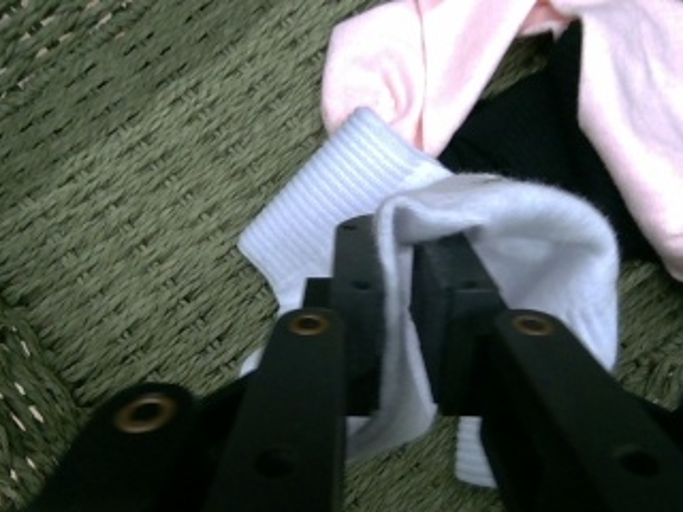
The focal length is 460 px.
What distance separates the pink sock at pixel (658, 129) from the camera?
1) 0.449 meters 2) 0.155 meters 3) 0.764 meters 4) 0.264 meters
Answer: 2
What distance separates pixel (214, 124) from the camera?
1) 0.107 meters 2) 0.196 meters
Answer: 2
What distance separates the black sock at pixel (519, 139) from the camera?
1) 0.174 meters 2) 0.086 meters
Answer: 1
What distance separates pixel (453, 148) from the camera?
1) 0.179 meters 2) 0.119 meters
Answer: 1
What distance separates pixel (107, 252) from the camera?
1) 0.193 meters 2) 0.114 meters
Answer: 1
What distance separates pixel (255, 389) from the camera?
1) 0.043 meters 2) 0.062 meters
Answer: 2
